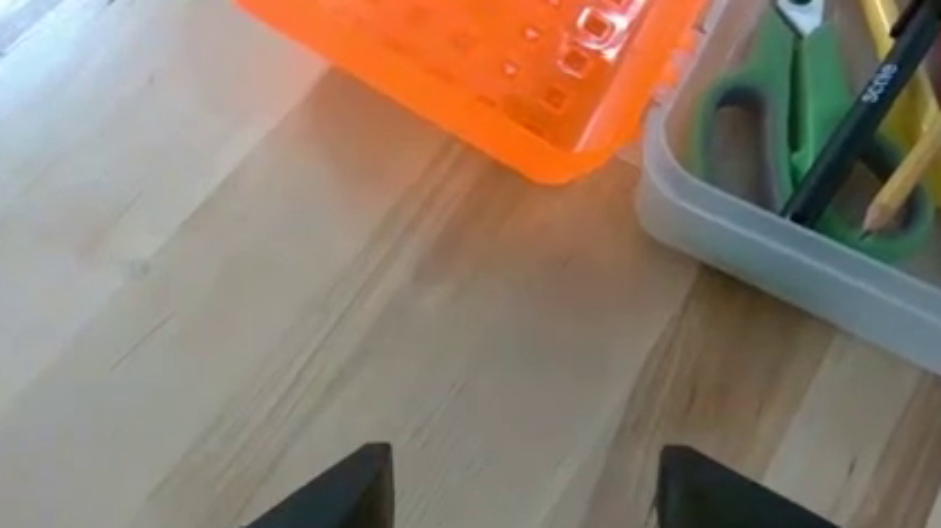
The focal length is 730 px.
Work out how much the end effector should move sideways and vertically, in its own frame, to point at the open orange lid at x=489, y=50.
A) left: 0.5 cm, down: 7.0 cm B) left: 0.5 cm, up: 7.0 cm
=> B
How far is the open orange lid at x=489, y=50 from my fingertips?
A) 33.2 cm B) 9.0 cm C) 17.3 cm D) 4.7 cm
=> C
